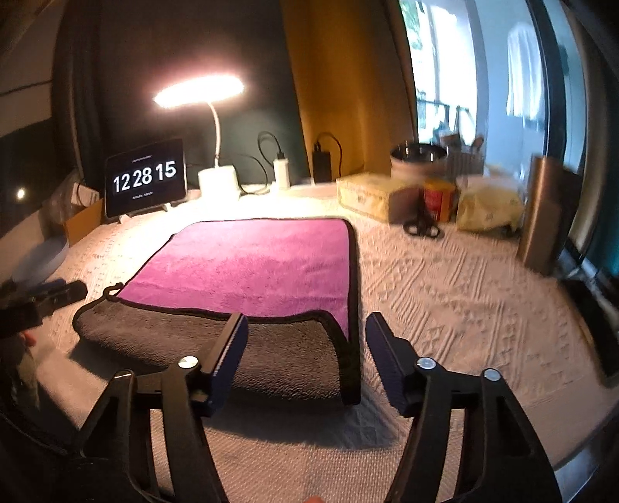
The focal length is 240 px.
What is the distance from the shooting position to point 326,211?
41.9 cm

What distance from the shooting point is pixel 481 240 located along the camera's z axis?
290 millimetres

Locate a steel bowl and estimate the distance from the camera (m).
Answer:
(420,155), 0.405 m

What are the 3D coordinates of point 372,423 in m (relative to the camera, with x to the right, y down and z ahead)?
(0.042, 0.109, 0.120)

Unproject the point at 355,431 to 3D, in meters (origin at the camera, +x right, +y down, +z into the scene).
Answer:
(0.031, 0.112, 0.116)

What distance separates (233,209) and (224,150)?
0.567ft

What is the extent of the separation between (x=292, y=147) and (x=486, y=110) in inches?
83.96

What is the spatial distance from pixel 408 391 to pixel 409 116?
0.538m

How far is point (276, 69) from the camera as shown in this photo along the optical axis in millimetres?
409

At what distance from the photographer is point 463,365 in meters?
0.141

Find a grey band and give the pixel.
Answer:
(290, 358)

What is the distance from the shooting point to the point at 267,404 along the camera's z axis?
13.0 centimetres

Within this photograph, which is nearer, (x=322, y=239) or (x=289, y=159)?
(x=322, y=239)

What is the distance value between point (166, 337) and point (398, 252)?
0.900ft

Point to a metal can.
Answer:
[546,217]

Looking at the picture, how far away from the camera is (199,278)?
262 millimetres

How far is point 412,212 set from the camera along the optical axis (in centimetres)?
37.3

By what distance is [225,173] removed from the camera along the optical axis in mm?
496

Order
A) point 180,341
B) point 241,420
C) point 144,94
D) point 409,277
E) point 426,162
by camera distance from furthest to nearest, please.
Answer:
point 144,94 → point 426,162 → point 409,277 → point 180,341 → point 241,420

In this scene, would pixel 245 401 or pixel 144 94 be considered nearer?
pixel 245 401
